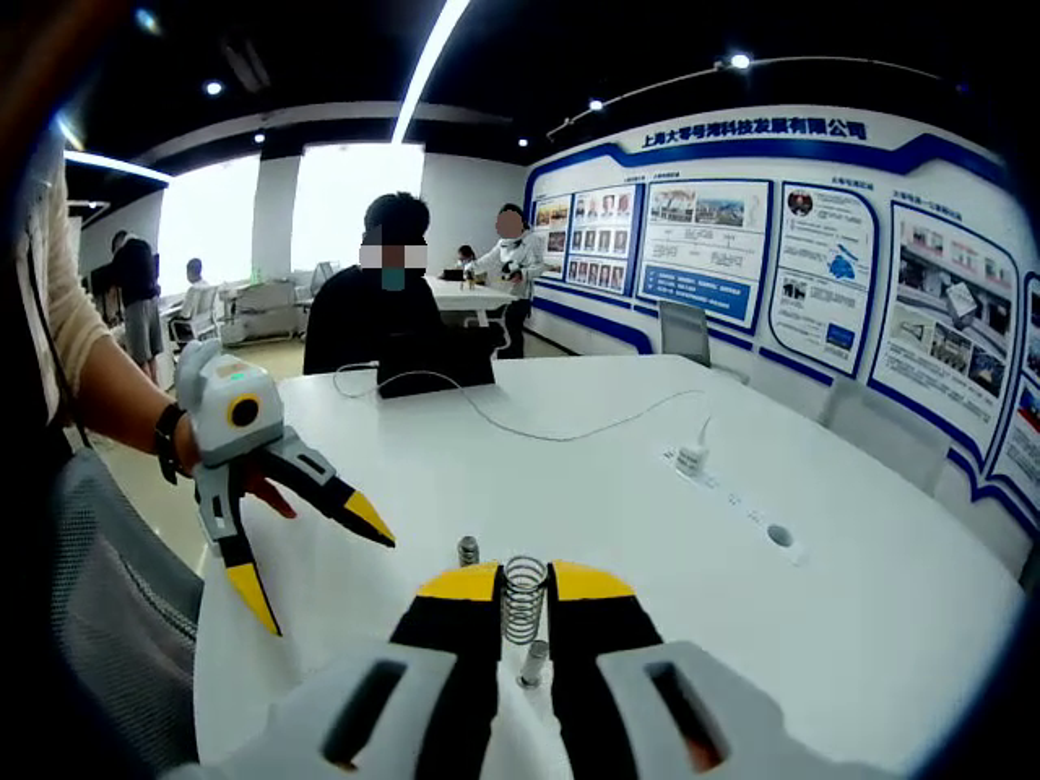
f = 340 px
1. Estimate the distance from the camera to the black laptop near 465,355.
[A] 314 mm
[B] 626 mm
[B] 626 mm
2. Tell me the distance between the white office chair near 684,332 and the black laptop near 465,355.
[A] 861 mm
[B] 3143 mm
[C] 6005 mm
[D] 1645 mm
[D] 1645 mm
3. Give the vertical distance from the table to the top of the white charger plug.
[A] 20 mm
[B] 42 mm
[B] 42 mm
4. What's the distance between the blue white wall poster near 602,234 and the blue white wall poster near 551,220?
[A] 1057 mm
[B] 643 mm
[A] 1057 mm
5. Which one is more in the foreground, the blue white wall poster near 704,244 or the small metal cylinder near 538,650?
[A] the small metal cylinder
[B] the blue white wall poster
[A] the small metal cylinder
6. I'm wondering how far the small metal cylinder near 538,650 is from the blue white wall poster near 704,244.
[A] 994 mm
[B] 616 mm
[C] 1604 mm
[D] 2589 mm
[D] 2589 mm
